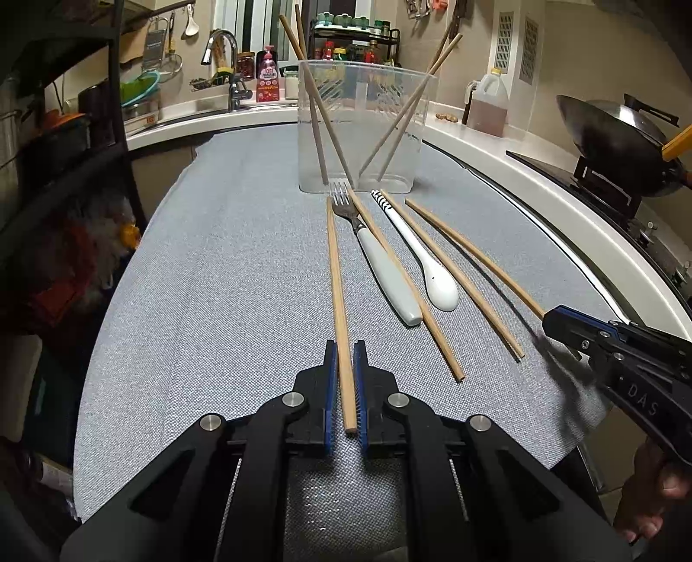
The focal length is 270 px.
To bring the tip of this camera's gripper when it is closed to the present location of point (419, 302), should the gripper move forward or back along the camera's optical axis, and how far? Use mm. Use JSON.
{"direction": "forward", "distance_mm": 37}

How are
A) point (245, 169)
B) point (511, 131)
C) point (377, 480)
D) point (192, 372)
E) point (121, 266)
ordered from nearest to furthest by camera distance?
point (377, 480) < point (192, 372) < point (245, 169) < point (121, 266) < point (511, 131)

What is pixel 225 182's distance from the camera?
31.1 centimetres

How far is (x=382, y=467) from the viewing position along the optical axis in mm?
95

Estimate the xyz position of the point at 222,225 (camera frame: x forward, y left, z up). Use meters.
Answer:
(0.228, 0.117, 0.052)

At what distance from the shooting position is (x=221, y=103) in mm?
934

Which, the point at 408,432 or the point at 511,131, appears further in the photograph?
the point at 511,131

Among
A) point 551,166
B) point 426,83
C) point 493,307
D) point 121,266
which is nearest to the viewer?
point 493,307

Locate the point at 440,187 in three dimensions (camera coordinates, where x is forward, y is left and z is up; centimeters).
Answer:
(33.9, -13.2, 13.0)

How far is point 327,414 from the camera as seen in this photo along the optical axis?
0.075 m

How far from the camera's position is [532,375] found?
0.427 ft

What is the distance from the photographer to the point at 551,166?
0.433m

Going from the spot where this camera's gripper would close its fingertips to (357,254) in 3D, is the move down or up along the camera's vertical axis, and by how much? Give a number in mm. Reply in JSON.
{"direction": "up", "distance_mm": 55}

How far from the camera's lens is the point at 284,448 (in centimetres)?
6.0

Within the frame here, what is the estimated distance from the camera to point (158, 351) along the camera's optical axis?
0.408 feet

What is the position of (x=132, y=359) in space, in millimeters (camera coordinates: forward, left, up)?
(116, 129, -47)

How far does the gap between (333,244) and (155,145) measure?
2.408ft

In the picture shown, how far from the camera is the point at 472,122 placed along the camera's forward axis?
69.5cm

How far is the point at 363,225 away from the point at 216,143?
485 millimetres

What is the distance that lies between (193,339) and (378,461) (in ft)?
0.393

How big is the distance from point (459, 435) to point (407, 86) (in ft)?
0.989

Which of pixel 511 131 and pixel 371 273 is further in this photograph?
pixel 511 131

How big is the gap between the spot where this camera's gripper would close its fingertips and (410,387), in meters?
0.039

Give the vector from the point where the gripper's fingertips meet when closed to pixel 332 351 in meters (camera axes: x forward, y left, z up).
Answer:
(-0.016, 0.006, 0.003)

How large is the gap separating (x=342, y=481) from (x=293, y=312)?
0.101 m

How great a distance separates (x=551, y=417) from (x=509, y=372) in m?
0.043
